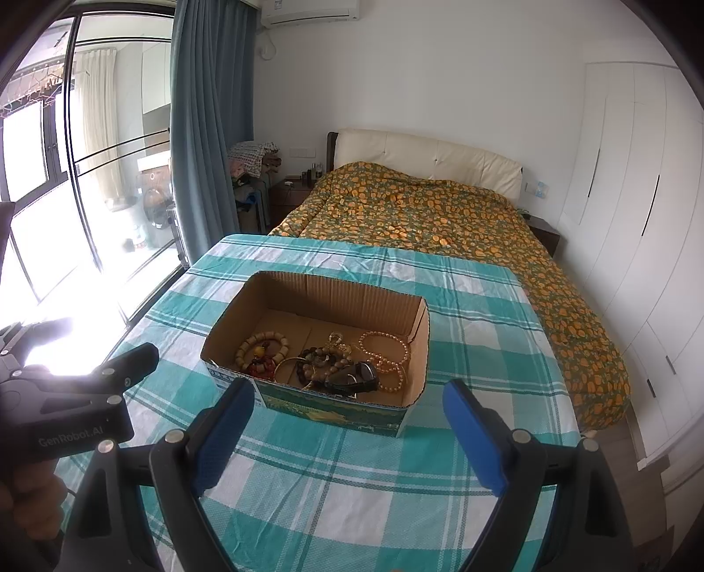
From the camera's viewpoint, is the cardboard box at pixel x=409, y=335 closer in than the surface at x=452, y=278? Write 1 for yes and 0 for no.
1
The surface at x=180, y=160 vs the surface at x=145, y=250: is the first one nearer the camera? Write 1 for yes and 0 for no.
1
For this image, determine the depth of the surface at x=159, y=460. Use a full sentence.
Seen from the camera, the surface at x=159, y=460 lies at a depth of 0.06 meters.
